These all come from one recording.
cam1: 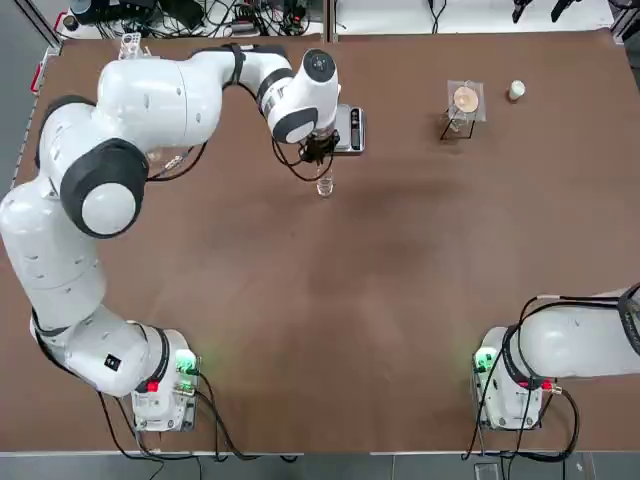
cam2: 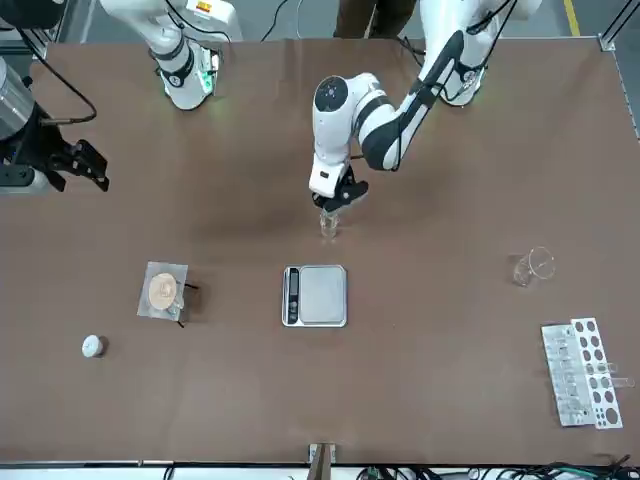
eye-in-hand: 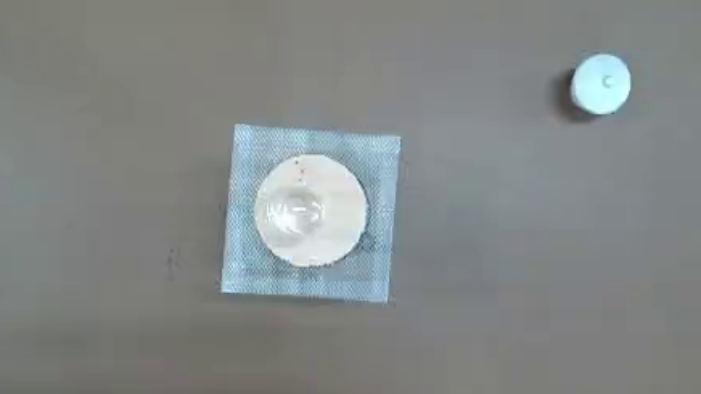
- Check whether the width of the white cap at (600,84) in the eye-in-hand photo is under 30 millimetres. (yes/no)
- no
